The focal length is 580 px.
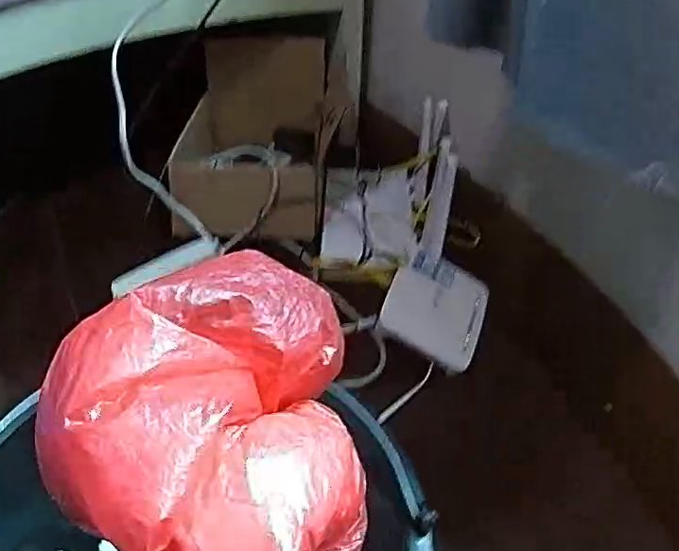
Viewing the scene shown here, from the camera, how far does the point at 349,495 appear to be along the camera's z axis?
0.336 feet

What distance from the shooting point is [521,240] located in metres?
0.745

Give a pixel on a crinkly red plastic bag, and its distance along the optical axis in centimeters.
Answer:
(209, 448), 9.1 centimeters

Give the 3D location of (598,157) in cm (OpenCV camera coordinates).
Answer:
(18.6, -9.3, 38.5)

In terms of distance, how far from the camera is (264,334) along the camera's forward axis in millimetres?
108

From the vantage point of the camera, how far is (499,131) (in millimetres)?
744

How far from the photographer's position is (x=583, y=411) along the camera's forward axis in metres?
0.605

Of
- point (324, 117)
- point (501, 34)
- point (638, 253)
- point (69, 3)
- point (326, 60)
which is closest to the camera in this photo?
point (501, 34)

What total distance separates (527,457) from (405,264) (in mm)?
258

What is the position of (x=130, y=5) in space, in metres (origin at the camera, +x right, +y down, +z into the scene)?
(-0.257, -0.388, 0.704)

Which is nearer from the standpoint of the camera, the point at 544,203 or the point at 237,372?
the point at 237,372

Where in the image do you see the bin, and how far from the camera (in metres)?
(393, 488), 0.259 metres

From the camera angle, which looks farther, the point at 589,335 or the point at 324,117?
the point at 324,117

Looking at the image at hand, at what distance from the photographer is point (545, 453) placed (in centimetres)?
55.9

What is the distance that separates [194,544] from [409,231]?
703 millimetres

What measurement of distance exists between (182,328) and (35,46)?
744 millimetres

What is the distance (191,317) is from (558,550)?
0.501m

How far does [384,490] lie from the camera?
265 mm

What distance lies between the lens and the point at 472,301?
0.681 m
